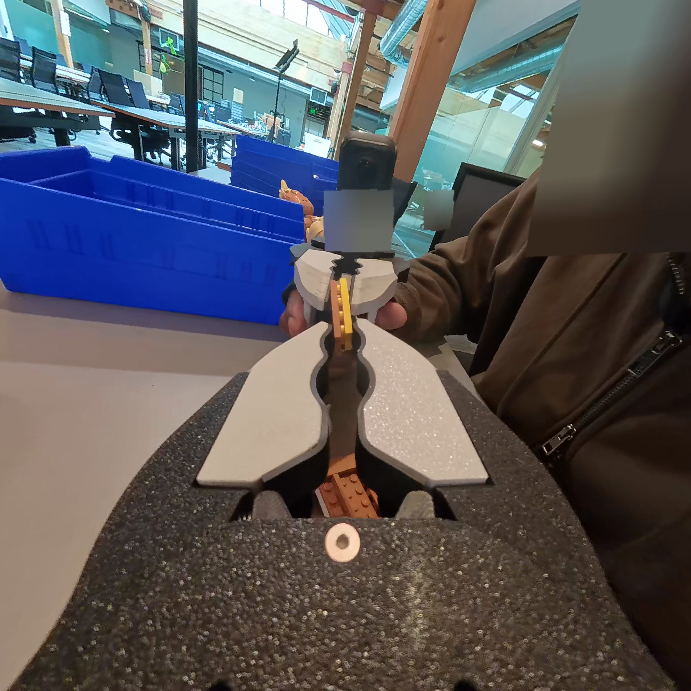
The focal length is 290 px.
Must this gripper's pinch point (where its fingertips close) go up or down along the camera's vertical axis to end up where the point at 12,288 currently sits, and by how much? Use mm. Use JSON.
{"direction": "up", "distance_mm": 43}

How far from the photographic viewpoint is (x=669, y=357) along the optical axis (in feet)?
0.628

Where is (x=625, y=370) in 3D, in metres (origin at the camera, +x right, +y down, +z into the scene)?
(0.206, 0.018, 0.214)

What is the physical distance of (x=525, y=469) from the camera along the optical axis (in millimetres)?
65

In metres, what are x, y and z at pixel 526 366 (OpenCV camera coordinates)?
(0.179, 0.020, 0.287)

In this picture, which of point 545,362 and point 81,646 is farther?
point 545,362

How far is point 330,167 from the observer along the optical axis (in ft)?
2.908

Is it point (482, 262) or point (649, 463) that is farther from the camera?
point (482, 262)

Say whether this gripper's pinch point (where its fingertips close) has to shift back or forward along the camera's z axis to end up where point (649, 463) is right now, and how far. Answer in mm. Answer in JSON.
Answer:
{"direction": "forward", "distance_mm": 49}

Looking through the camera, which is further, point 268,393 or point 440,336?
point 440,336

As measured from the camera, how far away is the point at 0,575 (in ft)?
0.411

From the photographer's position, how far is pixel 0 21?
4208mm

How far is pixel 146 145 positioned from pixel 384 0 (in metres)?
3.974

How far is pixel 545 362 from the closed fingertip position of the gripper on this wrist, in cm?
22.6

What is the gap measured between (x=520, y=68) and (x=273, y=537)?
521.9 centimetres

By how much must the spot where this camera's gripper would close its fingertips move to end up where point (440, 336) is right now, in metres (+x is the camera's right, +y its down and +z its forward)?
(0.136, -0.003, 0.269)

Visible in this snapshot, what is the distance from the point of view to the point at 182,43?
4975 mm

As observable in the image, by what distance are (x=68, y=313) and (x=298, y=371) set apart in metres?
0.297

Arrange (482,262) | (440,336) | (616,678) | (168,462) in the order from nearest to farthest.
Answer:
(616,678) < (168,462) < (482,262) < (440,336)

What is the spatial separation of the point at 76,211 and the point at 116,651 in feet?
1.001

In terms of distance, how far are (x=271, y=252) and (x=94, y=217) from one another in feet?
0.464

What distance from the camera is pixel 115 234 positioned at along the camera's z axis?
9.77 inches

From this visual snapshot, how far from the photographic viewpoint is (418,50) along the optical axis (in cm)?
135.3

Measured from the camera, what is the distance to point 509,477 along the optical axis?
6.4 centimetres

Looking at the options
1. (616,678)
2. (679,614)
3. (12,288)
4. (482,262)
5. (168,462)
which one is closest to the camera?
(616,678)

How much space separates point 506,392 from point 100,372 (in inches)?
14.44

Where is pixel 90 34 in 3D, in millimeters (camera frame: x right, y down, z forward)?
(-4209, -5134, 4779)
